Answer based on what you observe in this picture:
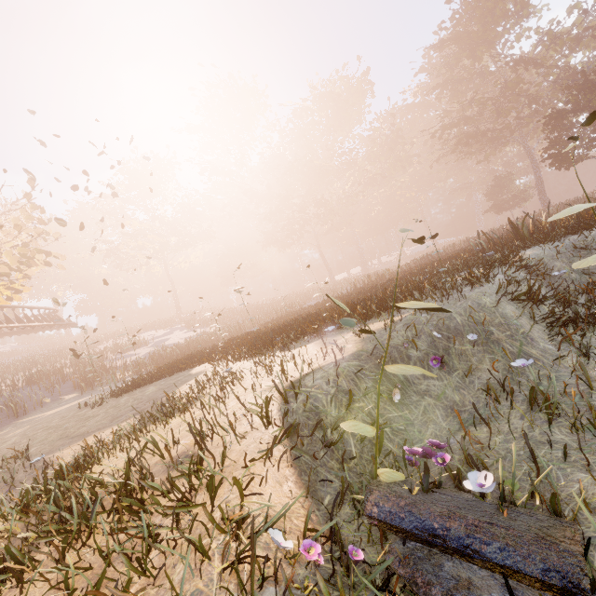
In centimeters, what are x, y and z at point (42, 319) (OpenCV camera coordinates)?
(-2162, 185, 2520)

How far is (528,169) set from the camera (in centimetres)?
5316

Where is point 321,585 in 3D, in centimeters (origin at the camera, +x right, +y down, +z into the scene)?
(13, 161, 167)

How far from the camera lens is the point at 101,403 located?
422 inches

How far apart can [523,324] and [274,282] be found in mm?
56814

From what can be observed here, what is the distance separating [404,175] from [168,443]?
63.2 meters

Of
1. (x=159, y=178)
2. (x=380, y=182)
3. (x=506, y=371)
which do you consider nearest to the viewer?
(x=506, y=371)

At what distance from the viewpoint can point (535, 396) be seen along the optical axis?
322 centimetres

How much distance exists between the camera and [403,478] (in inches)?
90.6

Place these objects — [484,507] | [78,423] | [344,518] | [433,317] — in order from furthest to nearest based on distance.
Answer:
[78,423] → [433,317] → [344,518] → [484,507]

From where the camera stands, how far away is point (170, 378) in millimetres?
11094

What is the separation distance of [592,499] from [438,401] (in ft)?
6.05

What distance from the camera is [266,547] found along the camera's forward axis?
6.88ft

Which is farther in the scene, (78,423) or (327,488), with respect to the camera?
(78,423)

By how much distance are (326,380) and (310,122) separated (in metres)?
58.0

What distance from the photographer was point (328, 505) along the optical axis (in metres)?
2.65

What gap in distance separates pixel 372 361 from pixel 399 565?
2693 millimetres

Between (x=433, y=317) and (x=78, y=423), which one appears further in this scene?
(x=78, y=423)

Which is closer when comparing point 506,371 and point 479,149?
point 506,371

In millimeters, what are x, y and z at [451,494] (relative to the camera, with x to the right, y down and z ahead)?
(1097, 1411, 2135)

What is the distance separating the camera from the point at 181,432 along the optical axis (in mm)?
4223

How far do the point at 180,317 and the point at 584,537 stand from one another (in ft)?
162

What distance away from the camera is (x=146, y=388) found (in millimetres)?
10828
